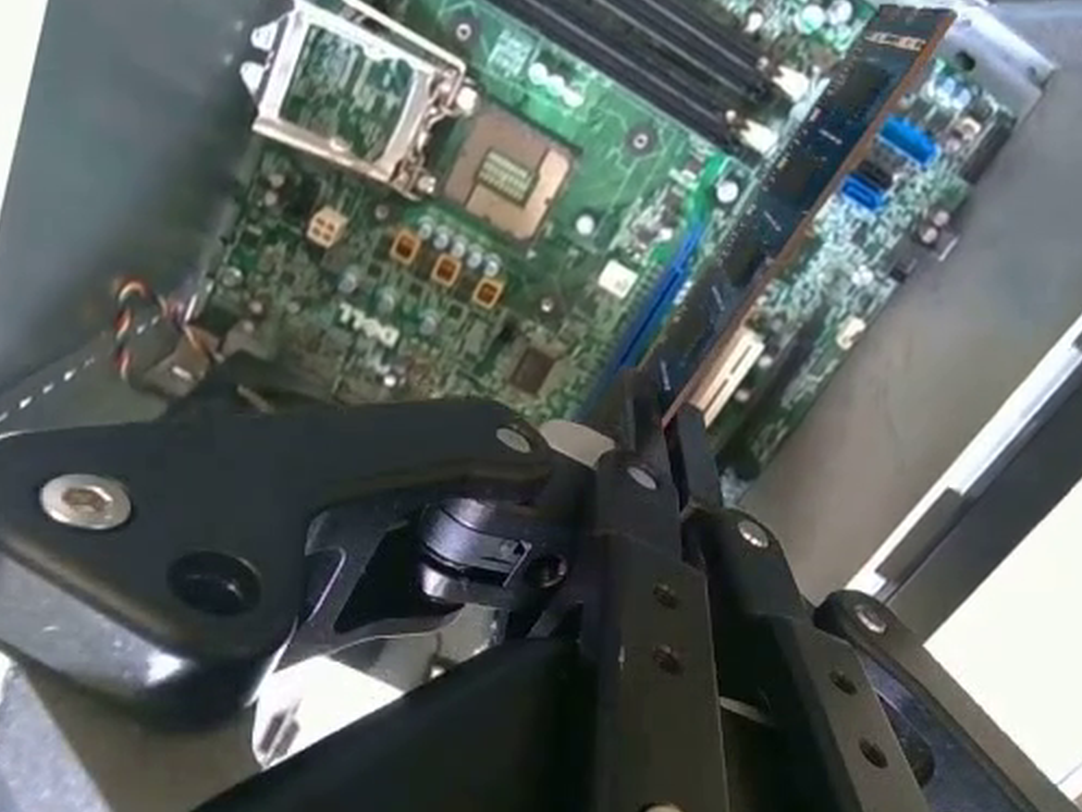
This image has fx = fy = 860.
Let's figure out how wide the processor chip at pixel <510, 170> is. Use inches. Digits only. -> 1.6
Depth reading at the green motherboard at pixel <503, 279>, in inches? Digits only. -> 14.0
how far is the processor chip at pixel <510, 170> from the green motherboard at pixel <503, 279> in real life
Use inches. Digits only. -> 1.7
